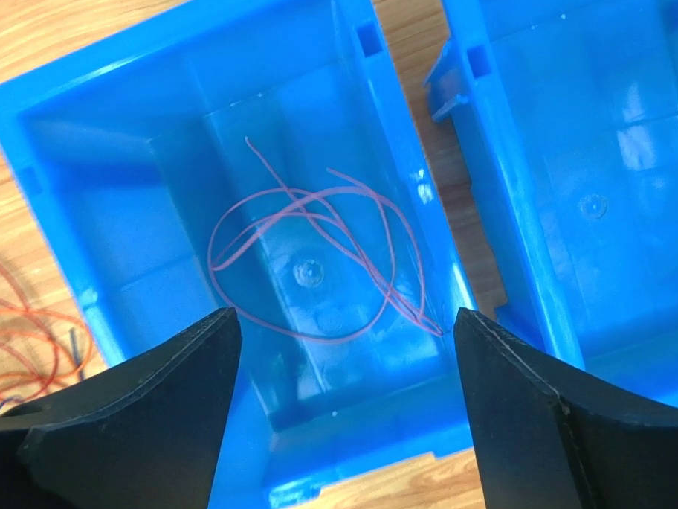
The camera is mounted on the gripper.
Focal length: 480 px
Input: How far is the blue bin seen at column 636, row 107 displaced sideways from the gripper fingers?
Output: 16.7 centimeters right
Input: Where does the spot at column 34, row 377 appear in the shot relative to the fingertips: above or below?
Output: below
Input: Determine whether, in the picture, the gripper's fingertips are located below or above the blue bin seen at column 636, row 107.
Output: below
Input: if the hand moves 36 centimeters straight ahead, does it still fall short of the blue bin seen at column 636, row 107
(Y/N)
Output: N
